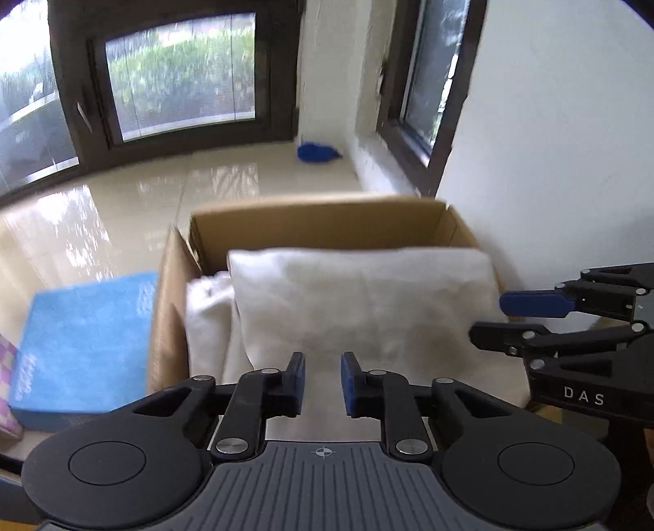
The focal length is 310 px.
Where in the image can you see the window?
(180, 82)

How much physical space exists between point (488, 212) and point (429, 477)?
1.361ft

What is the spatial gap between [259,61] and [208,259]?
0.801 m

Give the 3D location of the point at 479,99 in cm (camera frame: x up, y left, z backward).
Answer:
(26.7, -22.5, -34.2)

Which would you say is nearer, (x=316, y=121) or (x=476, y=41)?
(x=476, y=41)

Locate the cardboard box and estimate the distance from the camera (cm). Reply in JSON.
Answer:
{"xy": [323, 223], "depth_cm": 34.0}

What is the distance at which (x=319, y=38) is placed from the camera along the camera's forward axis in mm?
688

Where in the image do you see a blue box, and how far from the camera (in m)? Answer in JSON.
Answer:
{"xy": [81, 343], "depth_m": 0.349}

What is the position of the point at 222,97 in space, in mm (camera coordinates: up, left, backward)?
(612, 336, -829)

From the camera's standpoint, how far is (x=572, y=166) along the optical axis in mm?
224

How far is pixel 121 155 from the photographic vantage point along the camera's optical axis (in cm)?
81.8

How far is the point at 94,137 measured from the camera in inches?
28.40

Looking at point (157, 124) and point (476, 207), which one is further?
point (157, 124)

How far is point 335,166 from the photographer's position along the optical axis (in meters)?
0.891

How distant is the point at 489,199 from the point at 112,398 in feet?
1.870

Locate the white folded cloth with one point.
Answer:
(360,311)

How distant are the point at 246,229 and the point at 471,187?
0.330 m

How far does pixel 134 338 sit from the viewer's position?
0.360 meters

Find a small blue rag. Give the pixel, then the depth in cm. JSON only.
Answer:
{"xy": [317, 152], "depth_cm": 91.0}

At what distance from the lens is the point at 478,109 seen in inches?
13.80

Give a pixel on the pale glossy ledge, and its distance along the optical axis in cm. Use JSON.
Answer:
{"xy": [122, 229], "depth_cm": 64.3}

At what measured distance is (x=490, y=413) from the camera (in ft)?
0.223

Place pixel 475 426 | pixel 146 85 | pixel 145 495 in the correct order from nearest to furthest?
pixel 145 495, pixel 475 426, pixel 146 85
